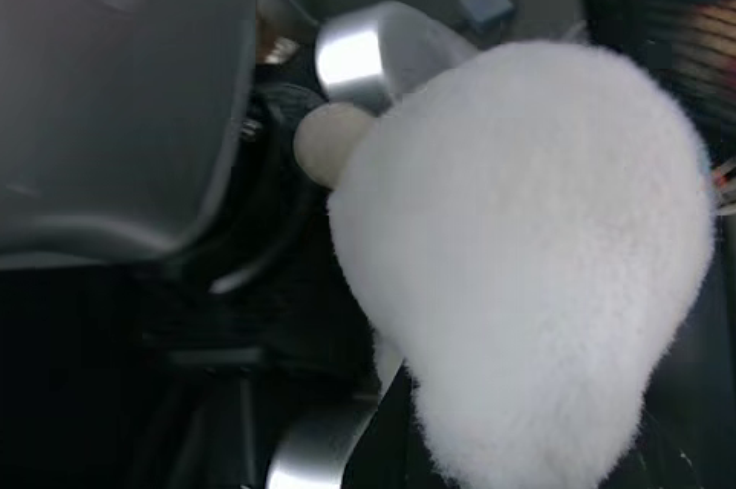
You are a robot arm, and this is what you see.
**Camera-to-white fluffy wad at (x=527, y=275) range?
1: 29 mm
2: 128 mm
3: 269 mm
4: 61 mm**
4: 61 mm

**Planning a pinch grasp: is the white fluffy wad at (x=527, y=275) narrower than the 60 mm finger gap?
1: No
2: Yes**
2: Yes

